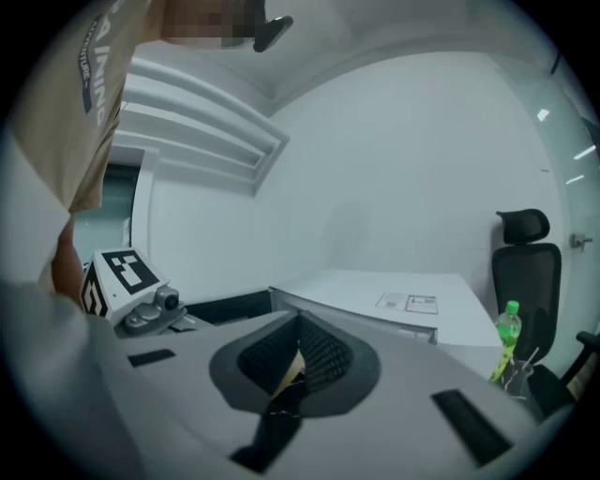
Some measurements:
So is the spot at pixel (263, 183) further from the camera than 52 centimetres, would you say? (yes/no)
Yes.
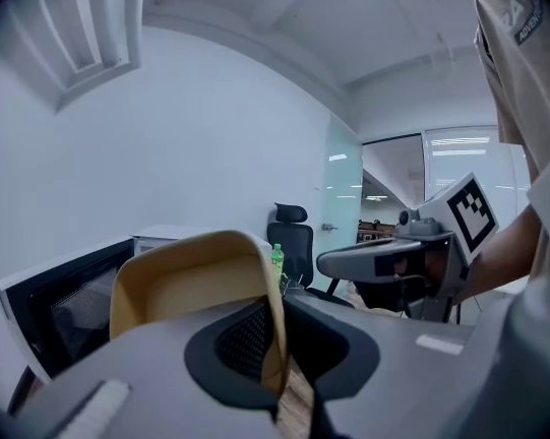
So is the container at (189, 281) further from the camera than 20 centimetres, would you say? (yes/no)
No.
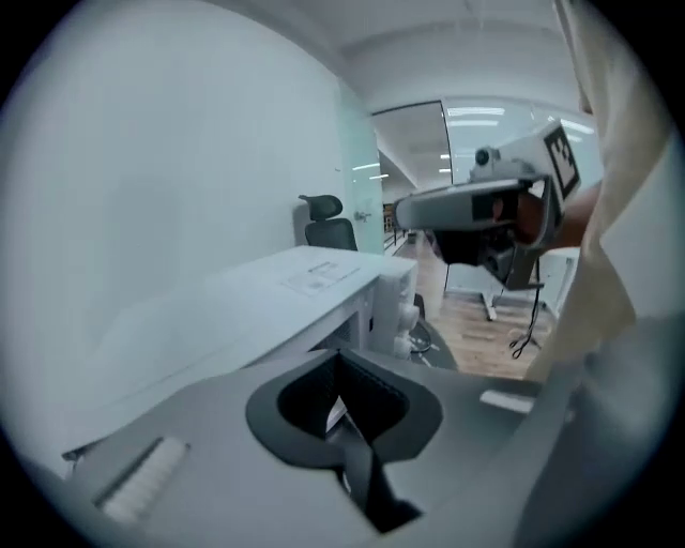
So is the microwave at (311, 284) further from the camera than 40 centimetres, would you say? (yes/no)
No.
